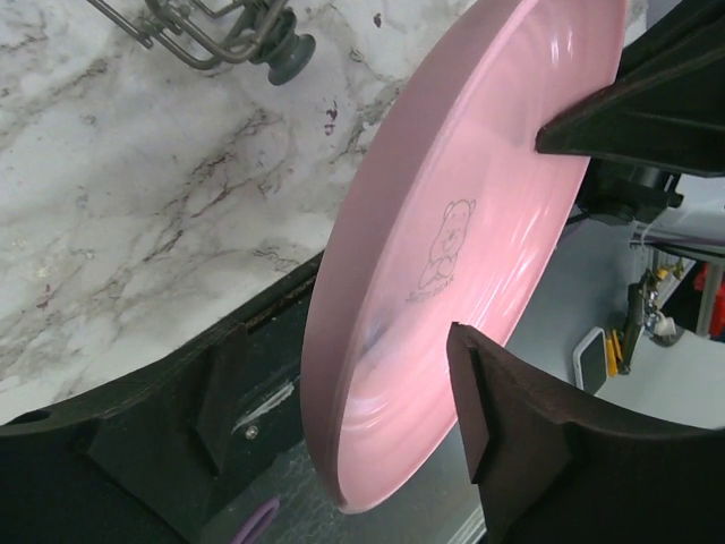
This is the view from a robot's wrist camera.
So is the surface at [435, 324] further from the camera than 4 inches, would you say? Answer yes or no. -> Yes
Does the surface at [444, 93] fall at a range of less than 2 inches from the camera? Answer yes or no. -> No
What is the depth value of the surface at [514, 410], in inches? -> 3.3 inches
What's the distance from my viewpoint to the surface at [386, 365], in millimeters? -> 173 millimeters
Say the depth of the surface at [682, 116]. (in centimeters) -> 18.2 centimeters
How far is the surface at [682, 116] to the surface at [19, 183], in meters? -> 0.315 meters
